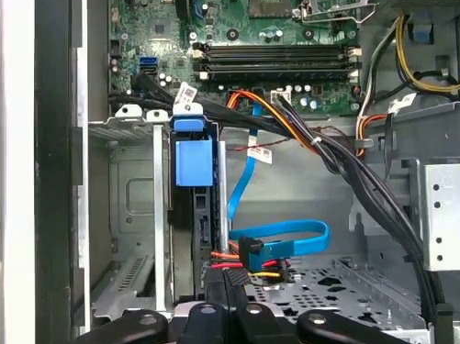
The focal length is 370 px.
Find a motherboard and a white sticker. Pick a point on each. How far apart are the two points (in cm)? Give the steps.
Motherboard: at (226, 7), depth ≈ 35.9 cm
White sticker: at (185, 95), depth ≈ 28.2 cm
Gap across the image ≈ 10.5 cm
Depth gap = 35.9 - 28.2 = 7.7 cm
Distance = √(gap across the image² + depth gap²) = √(10.5² + 7.7²) = 13.0 cm
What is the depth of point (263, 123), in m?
0.298
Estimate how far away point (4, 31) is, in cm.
37.3
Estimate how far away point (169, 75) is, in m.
0.352
